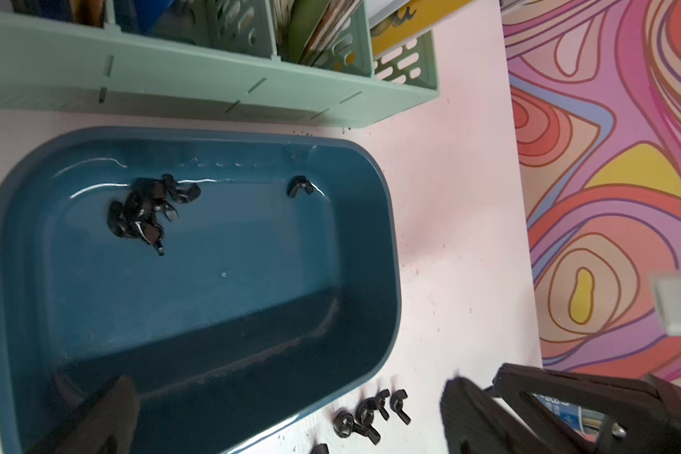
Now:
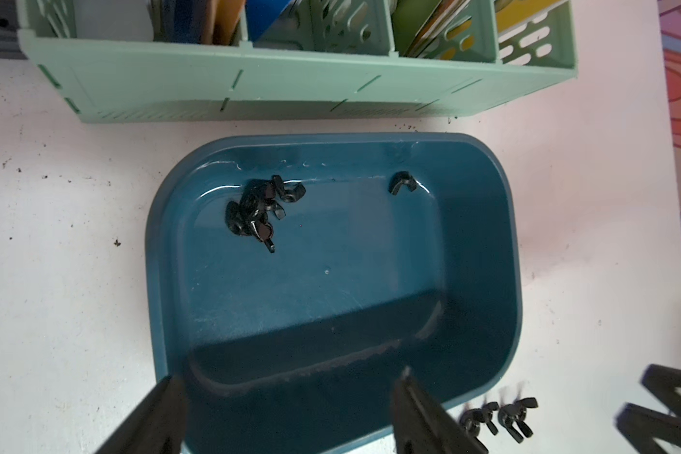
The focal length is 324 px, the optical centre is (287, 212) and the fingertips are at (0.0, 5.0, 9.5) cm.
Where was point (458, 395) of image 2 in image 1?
[343, 386]
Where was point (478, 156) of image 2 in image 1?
[362, 162]
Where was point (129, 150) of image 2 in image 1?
out of view
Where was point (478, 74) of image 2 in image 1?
[356, 86]
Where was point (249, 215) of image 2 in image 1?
[133, 216]
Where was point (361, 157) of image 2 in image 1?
[258, 159]
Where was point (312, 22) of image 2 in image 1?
[208, 23]
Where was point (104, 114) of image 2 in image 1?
out of view
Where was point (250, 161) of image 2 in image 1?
[137, 159]
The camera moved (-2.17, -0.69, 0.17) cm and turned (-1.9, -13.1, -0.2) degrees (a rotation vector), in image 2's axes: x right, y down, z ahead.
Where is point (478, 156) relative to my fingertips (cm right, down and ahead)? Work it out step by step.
Same point in image 1: (362, 162)
Lens distortion: small
Without the rotation = (362, 162) rotated by (1.9, 13.1, 0.2) degrees = (447, 147)
Disparity in x = 447 - 478 = -31 px
Pixels from centre = 447 - 287 = 160 px
Depth = (focal length * move right - pixels from centre * move ahead) / disparity = (324 * (-2.17) - 160 * 0.17) / (-31) = (-703.08 - 27.2) / (-31) = -730.28 / (-31) = 23.6 cm
Right of the camera: about 13.9 cm
Down from the camera: about -3.8 cm
From the fingertips = (right, down, depth) - fingertips = (13.9, -3.8, 23.6) - (0.0, 5.0, 9.5) = (13.9, -8.8, 14.1) cm
Between the fingers? no
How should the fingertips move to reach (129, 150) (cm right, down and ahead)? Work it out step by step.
Same point in image 1: out of view, so can't triangulate
Depth by eye: about 20.4 cm
Right of the camera: about -10.0 cm
Down from the camera: about -3.7 cm
From the fingertips = (right, down, depth) - fingertips = (-10.0, -3.7, 20.4) - (0.0, 5.0, 9.5) = (-10.0, -8.7, 10.9) cm
Between the fingers? no
